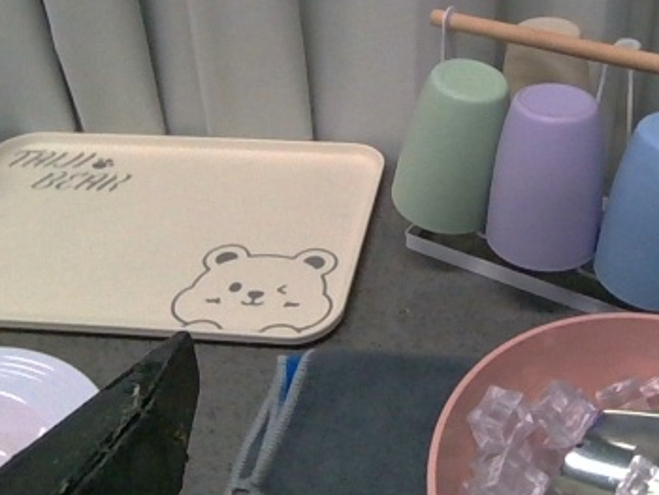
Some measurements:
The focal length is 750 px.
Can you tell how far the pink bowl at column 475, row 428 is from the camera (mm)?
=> Somewhere near 348mm.
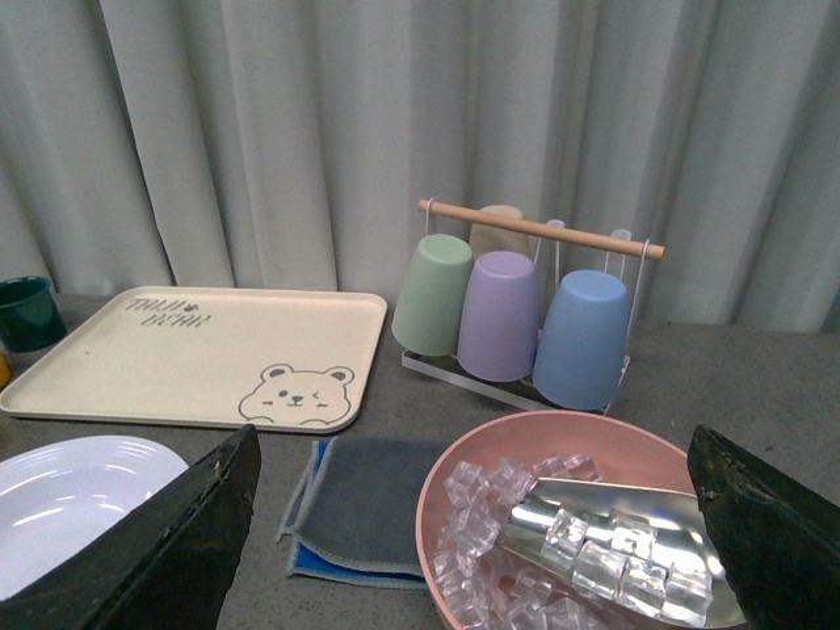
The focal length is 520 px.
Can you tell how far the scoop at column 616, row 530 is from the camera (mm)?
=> Somewhere near 309mm.
